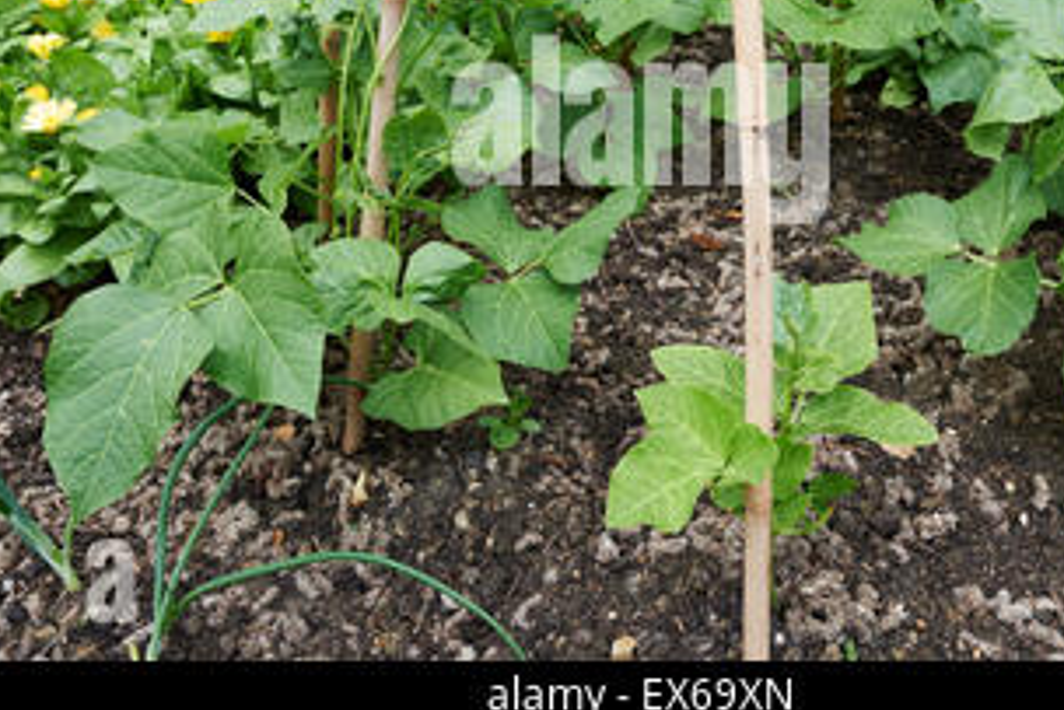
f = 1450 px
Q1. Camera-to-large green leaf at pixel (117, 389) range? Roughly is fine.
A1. 78 centimetres

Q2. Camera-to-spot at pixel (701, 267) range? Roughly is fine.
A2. 117 centimetres

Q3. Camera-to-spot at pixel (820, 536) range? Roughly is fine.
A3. 94 centimetres

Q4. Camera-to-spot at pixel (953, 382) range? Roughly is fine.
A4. 106 centimetres

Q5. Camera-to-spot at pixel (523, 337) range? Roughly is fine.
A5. 92 centimetres

